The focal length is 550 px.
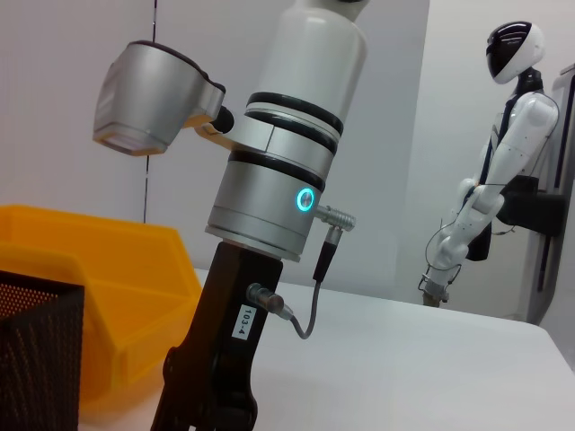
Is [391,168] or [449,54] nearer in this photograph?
[391,168]

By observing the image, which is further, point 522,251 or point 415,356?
point 522,251

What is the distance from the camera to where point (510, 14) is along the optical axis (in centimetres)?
226.7

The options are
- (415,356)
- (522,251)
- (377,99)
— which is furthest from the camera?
(522,251)

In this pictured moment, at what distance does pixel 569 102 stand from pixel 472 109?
1.780 feet

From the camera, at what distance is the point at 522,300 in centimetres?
200.1

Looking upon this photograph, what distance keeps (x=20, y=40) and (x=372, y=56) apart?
539 mm

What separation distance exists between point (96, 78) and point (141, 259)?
439 millimetres

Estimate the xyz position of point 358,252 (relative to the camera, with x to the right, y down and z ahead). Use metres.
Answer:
(0.113, 0.052, 0.811)

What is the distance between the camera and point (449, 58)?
233.2 centimetres

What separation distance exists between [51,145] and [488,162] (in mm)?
1591

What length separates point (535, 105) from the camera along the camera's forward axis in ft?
5.504

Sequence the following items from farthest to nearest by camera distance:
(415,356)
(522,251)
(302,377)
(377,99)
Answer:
(522,251), (377,99), (415,356), (302,377)

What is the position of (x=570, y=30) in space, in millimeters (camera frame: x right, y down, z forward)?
(1167, -762, 2233)

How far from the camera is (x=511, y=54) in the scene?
187.4 centimetres

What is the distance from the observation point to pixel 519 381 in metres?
0.537

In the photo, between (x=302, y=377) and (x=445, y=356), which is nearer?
(x=302, y=377)

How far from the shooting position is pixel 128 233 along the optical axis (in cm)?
51.3

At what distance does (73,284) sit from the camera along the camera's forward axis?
350 millimetres

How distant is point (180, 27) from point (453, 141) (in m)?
1.784

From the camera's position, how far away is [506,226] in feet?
7.429

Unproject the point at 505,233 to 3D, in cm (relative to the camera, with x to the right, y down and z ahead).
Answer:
(92.8, 6.6, 229.1)

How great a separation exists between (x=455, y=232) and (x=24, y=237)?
63.66 inches
